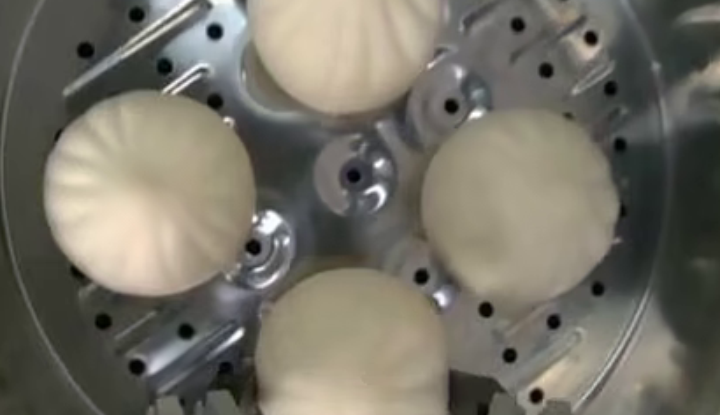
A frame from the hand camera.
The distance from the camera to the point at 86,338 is 227 mm.
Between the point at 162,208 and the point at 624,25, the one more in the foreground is the point at 162,208.
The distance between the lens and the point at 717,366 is 194 mm.
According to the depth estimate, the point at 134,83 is 233 mm from the camera.
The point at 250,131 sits 239 mm from the camera.
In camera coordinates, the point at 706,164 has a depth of 232 mm.
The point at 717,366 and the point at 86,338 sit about 233 mm from each other.
